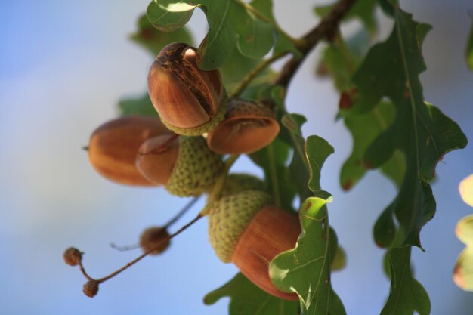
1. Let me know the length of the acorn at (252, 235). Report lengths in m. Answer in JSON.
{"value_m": 0.027}
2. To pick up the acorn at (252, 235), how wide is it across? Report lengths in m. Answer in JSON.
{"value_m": 0.019}
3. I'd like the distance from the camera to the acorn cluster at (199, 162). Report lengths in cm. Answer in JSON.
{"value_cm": 24.4}
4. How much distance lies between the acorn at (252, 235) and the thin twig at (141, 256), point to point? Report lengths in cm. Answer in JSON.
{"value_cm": 2.5}
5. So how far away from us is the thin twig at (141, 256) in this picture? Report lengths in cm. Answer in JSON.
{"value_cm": 23.4}
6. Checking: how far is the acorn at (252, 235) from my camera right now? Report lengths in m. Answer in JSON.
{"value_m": 0.235}
